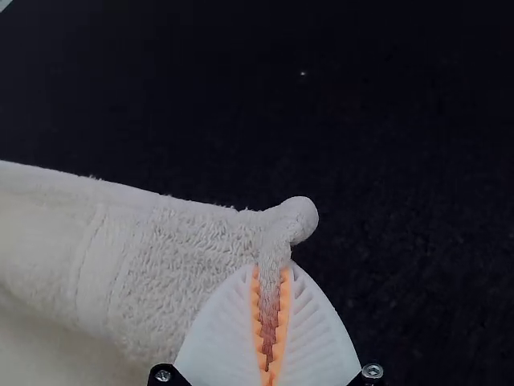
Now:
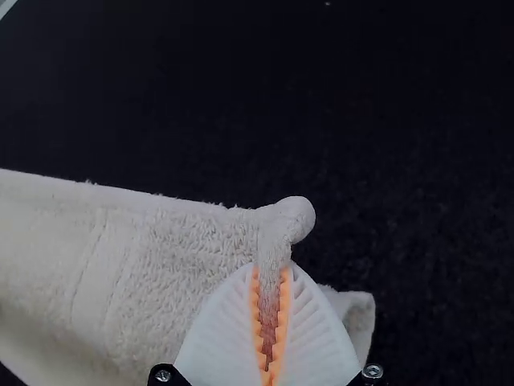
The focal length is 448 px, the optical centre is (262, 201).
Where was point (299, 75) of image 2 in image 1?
[262, 167]
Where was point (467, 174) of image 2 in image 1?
[449, 309]
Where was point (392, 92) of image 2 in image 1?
[370, 197]
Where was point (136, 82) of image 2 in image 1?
[85, 153]
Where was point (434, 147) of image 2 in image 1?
[414, 274]
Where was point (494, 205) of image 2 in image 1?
[476, 346]
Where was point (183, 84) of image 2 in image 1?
[134, 163]
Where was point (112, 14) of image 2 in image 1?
[71, 59]
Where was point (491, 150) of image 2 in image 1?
[481, 277]
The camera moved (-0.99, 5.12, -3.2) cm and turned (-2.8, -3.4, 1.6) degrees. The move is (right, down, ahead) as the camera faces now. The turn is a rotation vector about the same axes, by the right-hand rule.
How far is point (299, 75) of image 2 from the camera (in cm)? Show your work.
Match in image 1: (262, 167)
Lens distortion: too large to triangulate
Depth by eye ~ 28.4 cm
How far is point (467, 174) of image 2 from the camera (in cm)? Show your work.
Match in image 1: (449, 309)
Lens distortion: too large to triangulate
Depth by eye ~ 20.8 cm
